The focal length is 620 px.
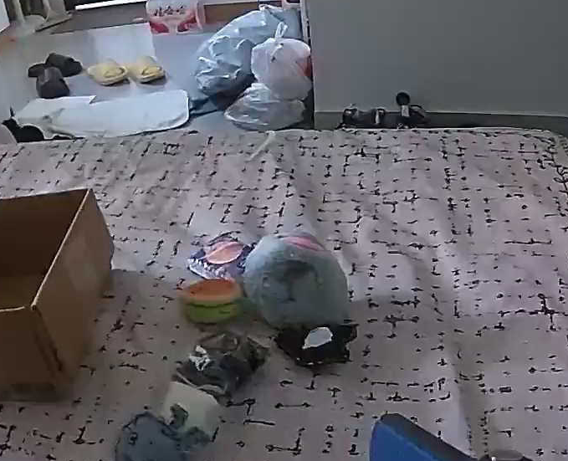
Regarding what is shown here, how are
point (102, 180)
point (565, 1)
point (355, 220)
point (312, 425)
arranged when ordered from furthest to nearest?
point (565, 1) → point (102, 180) → point (355, 220) → point (312, 425)

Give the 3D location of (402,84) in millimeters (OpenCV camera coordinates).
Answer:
(353, -419, 1760)

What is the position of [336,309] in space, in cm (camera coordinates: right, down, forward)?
(4.6, 6.7, 53.5)

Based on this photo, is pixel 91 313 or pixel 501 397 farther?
pixel 91 313

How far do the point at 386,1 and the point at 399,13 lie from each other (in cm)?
4.9

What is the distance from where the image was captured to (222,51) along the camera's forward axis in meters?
1.94

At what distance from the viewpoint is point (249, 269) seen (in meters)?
0.54

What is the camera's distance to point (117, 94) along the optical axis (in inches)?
87.08

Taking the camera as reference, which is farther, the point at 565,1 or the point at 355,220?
the point at 565,1

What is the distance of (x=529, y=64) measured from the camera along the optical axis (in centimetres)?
167.2

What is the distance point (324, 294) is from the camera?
0.53 metres

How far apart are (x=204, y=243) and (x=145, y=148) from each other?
251mm

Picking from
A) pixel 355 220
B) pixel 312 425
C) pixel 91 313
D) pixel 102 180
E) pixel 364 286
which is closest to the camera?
pixel 312 425

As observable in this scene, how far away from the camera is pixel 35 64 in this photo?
8.650 ft

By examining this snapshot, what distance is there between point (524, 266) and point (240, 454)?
33.7 cm

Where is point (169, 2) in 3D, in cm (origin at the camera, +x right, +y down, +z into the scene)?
(-49.2, -104.7, 269.2)

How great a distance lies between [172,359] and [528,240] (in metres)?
0.38

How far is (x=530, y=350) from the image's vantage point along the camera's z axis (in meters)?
0.50

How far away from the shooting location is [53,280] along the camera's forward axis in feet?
1.52

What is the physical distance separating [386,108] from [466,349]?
136.4cm

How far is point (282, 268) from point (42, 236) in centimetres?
25.5

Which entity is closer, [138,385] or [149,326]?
[138,385]

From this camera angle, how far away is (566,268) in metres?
0.58
